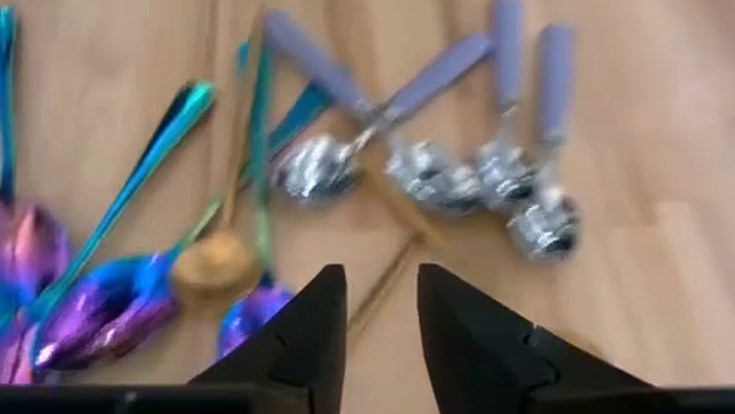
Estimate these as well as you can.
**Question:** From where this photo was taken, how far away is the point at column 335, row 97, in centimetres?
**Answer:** I'd say 27 centimetres.

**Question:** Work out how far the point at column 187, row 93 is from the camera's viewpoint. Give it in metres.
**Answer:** The camera is 0.26 metres from the point at column 187, row 93.

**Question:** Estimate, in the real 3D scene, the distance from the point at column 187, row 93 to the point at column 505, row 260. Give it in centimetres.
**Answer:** Just about 18 centimetres.

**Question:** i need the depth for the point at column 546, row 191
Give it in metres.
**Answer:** 0.25 metres from the camera.

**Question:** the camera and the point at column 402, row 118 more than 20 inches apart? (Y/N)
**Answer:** N.

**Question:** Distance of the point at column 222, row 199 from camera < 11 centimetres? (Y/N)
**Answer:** N.

